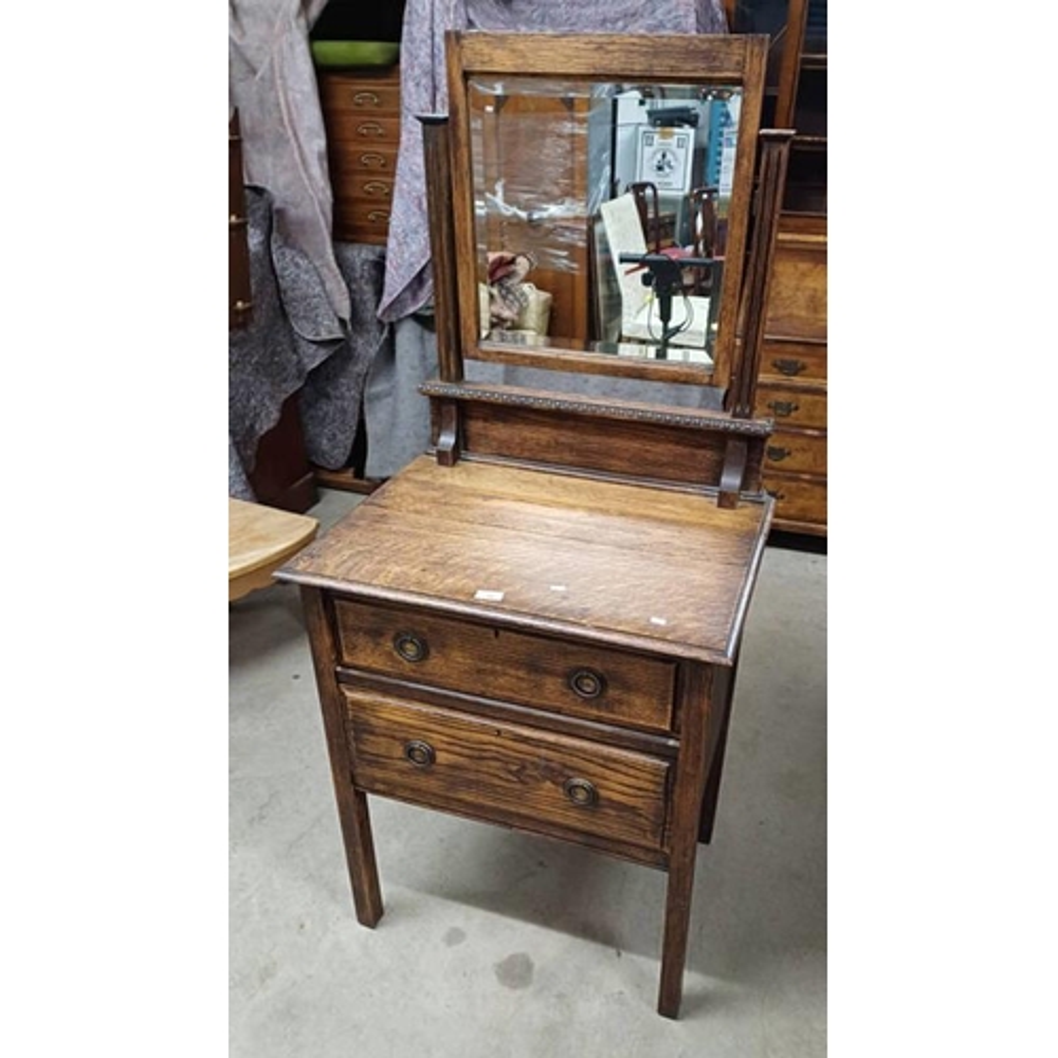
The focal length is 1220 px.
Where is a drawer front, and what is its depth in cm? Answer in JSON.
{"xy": [508, 663], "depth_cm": 192.5}
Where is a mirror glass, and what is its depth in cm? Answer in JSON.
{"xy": [602, 214], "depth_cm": 211.4}
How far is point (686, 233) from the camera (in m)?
2.035
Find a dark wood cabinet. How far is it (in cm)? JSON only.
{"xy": [549, 568], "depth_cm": 194.8}
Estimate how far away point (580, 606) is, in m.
1.850
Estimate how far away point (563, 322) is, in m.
2.171
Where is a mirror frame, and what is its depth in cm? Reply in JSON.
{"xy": [606, 68], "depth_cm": 193.4}
